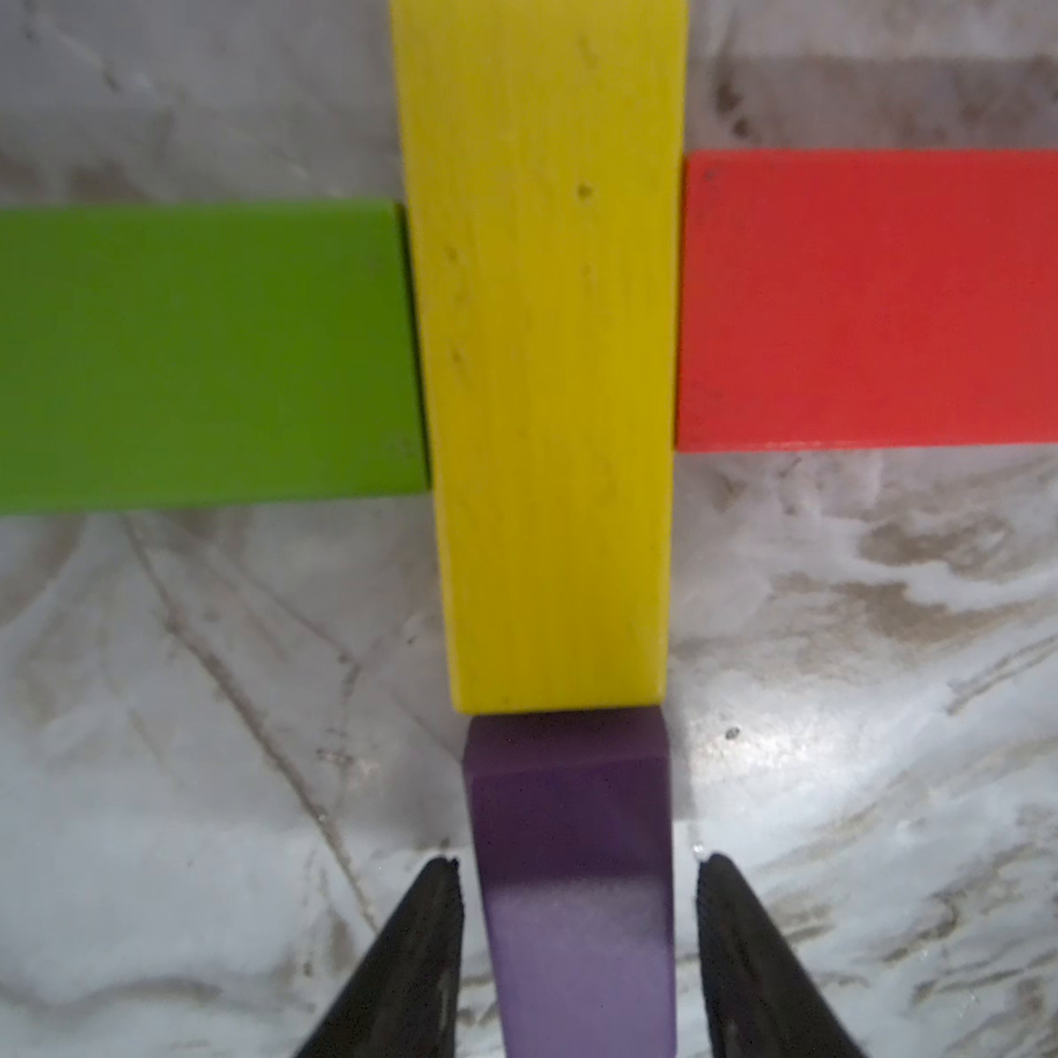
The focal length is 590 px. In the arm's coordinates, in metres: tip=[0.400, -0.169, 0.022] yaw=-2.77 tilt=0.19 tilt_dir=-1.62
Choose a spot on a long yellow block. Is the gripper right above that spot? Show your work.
Long yellow block: at (544, 365)
Going straight down, the gripper lands at: (582, 884)
Offset right in the image ≈ -0.005 m
Offset up in the image ≈ 0.076 m
Image right, in the arm's axes = (cos(yaw), sin(yaw)) = (cos(-2.77), sin(-2.77)) = (-0.932, -0.363)
Image up, in the arm's axes = (-sin(yaw), cos(yaw)) = (0.363, -0.932)
Move = offset right × image right + offset up × image up = -0.005 × (-0.932, -0.363) + 0.076 × (0.363, -0.932) = (0.032, -0.069) m
Target = tip + move = (0.400, -0.169) + (0.032, -0.069) = (0.432, -0.238) m
Length of the move = √(0.032² + (-0.069)²) = 0.076 m
Lined up (within 0.02 m)? 0.076 ≥ 0.02, so no
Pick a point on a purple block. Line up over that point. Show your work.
Purple block: at (572, 824)
Going straight down, the gripper lands at: (582, 884)
Offset right in the image ≈ -0.002 m
Offset up in the image ≈ 0.017 m
Image right, in the arm's axes = (cos(yaw), sin(yaw)) = (cos(-2.77), sin(-2.77)) = (-0.932, -0.363)
Image up, in the arm's axes = (-sin(yaw), cos(yaw)) = (0.363, -0.932)
Move = offset right × image right + offset up × image up = -0.002 × (-0.932, -0.363) + 0.017 × (0.363, -0.932) = (0.008, -0.015) m
Target = tip + move = (0.400, -0.169) + (0.008, -0.015) = (0.408, -0.184) m
Length of the move = √(0.008² + (-0.015)²) = 0.017 m
Lined up before the move (within 0.02 m)? 0.017 < 0.02, so yes
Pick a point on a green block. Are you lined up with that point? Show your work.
Green block: at (113, 356)
Going straight down, the gripper lands at: (582, 884)
Offset right in the image ≈ -0.051 m
Offset up in the image ≈ 0.077 m
Image right, in the arm's axes = (cos(yaw), sin(yaw)) = (cos(-2.77), sin(-2.77)) = (-0.932, -0.363)
Image up, in the arm's axes = (-sin(yaw), cos(yaw)) = (0.363, -0.932)
Move = offset right × image right + offset up × image up = -0.051 × (-0.932, -0.363) + 0.077 × (0.363, -0.932) = (0.075, -0.053) m
Target = tip + move = (0.400, -0.169) + (0.075, -0.053) = (0.475, -0.222) m
Length of the move = √(0.075² + (-0.053)²) = 0.092 m
Lined up (within 0.02 m)? 0.092 ≥ 0.02, so no
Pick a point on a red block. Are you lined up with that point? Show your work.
Red block: at (937, 302)
Going straight down, the gripper lands at: (582, 884)
Offset right in the image ≈ 0.039 m
Offset up in the image ≈ 0.081 m
Image right, in the arm's axes = (cos(yaw), sin(yaw)) = (cos(-2.77), sin(-2.77)) = (-0.932, -0.363)
Image up, in the arm's axes = (-sin(yaw), cos(yaw)) = (0.363, -0.932)
Move = offset right × image right + offset up × image up = 0.039 × (-0.932, -0.363) + 0.081 × (0.363, -0.932) = (-0.007, -0.090) m
Target = tip + move = (0.400, -0.169) + (-0.007, -0.090) = (0.393, -0.259) m
Length of the move = √((-0.007)² + (-0.090)²) = 0.090 m
Lined up (within 0.02 m)? 0.090 ≥ 0.02, so no
